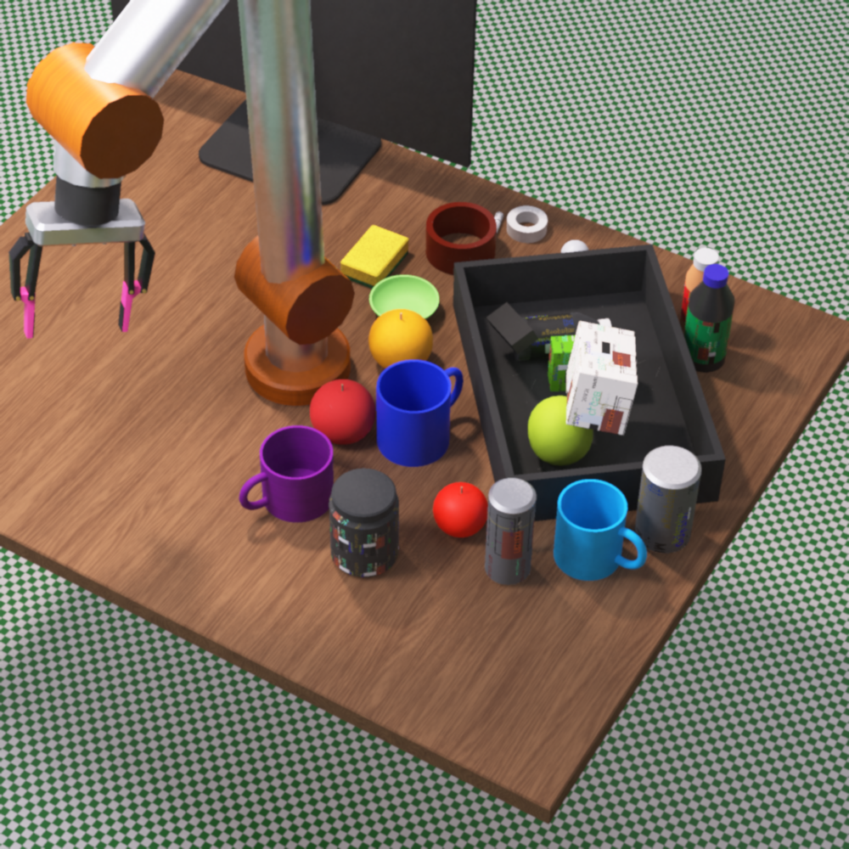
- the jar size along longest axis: 0.13 meters
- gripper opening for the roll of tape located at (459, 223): 0.09 meters
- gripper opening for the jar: 0.08 meters
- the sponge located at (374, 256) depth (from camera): 2.75 meters
